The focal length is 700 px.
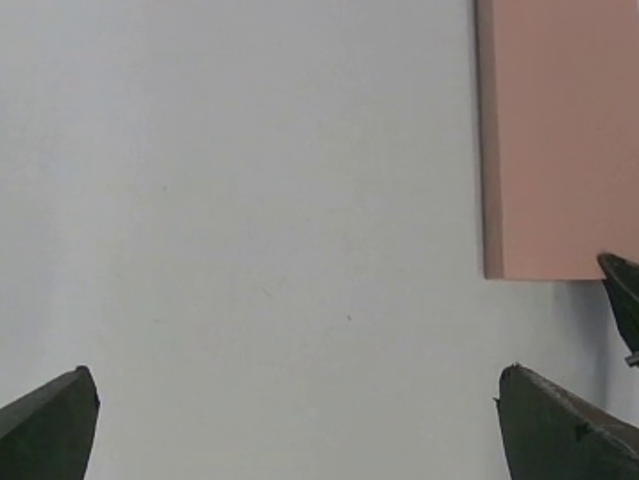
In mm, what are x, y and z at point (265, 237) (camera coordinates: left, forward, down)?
(29, 385, -2)

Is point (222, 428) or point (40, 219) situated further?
point (222, 428)

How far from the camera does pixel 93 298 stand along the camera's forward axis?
0.313m

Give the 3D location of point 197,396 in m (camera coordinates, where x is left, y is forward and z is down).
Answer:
(0.061, 0.346, 0.078)

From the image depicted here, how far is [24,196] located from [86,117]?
0.157 ft

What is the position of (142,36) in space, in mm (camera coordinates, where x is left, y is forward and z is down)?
(85, 343, -98)

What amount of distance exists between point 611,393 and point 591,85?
11.38 inches

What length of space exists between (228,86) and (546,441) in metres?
0.295

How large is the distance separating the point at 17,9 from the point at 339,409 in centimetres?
26.8

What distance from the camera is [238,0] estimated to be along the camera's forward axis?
0.388m

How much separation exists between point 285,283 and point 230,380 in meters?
0.064

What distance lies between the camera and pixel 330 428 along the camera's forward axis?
0.408 metres

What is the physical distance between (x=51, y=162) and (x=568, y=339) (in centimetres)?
47.6

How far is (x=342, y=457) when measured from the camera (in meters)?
0.413

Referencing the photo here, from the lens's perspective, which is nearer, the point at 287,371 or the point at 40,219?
the point at 40,219

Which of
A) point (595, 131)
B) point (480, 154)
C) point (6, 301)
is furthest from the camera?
point (595, 131)

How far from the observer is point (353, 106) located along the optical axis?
44.7 cm

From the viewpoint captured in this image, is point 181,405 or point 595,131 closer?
point 181,405

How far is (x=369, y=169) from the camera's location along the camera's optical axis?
0.451 m

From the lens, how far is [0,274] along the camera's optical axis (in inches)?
11.24

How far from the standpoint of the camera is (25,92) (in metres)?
0.301

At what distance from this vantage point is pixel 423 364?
47.2 centimetres

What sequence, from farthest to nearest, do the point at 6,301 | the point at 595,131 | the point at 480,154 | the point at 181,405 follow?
the point at 595,131, the point at 480,154, the point at 181,405, the point at 6,301
